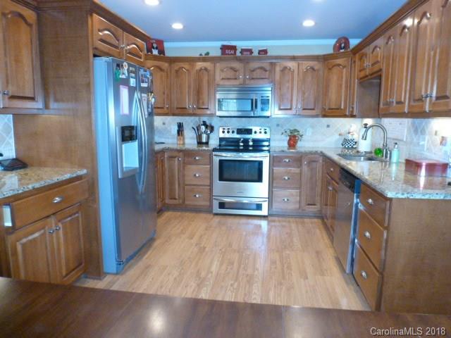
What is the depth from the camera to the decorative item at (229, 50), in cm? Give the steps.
Edges: (220, 50), (237, 50)
True span across the line of sight ≈ 23.9 cm
Span in the image = 237 − 220 = 17 px
Focal length ≈ 310 px
Depth = focal length × true span ÷ span in the image = 310 × 23.9 ÷ 17 = 435.8 cm
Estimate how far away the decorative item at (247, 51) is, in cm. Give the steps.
Edges: (239, 51), (253, 51)
True span across the line of sight ≈ 18.8 cm
Span in the image = 253 − 239 = 14 px
Depth = focal length × true span ÷ span in the image = 310 × 18.8 ÷ 14 = 416.3 cm
